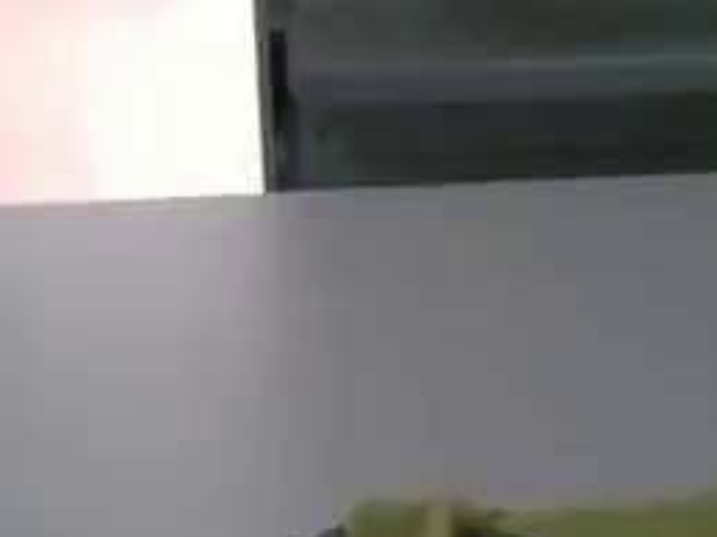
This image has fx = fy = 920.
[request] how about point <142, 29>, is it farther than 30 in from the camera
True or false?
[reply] true
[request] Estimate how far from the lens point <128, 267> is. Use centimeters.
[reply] 38.5 cm
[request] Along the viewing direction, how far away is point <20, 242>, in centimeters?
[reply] 41.0 cm
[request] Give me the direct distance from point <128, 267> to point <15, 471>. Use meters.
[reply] 0.141 m
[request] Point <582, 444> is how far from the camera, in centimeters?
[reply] 26.6 cm
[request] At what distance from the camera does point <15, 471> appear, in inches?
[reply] 10.1 in
